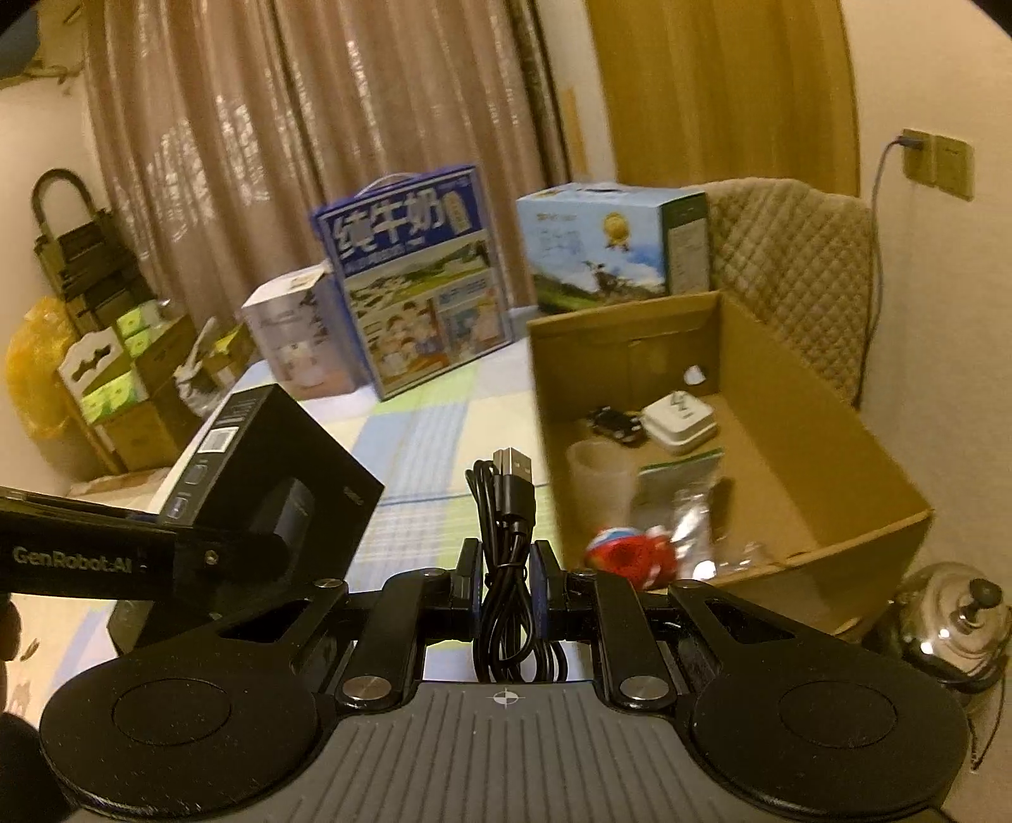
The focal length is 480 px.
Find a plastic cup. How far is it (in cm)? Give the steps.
Location: (609, 490)
Endpoints: (571, 489), (636, 480)
Size in pixels = sqrt((636 - 571)^2 + (489 - 480)^2) = 66 px
Real size: about 5.3 cm
Depth = focal length * real size / size in pixels = 480 * 5.3 / 66 = 38.5 cm
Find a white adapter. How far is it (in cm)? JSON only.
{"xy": [680, 421], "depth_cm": 44.7}
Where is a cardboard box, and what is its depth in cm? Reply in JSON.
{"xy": [602, 244], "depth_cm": 60.1}
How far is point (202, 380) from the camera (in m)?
1.19
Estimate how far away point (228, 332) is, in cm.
129.0
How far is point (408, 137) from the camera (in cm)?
133.8
